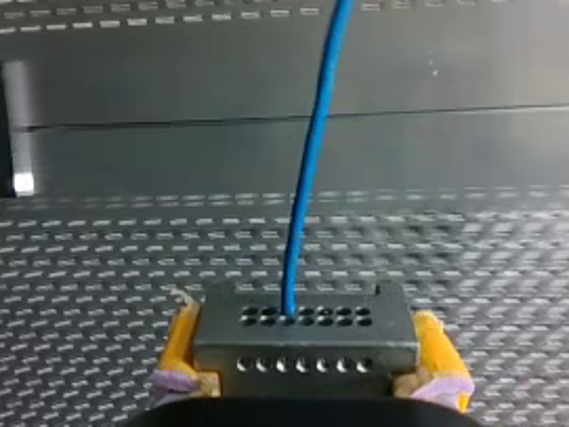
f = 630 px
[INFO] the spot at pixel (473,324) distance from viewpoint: 44.5 centimetres
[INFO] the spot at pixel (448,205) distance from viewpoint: 43.2 centimetres
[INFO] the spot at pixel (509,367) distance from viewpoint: 44.7 centimetres
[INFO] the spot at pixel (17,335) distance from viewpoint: 50.9 centimetres
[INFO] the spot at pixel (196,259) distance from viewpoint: 47.2 centimetres
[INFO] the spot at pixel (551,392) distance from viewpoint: 44.6 centimetres
